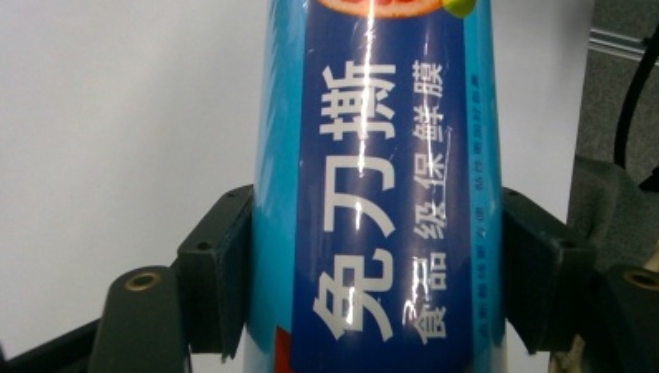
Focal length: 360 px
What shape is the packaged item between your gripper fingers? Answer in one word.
Cylindrical

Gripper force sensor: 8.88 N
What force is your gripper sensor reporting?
It reads 8.88 N.

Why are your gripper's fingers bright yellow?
They aren't yellow; they're black.

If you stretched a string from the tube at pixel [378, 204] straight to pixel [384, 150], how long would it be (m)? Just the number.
0.010

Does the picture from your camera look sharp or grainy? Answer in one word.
Grainy

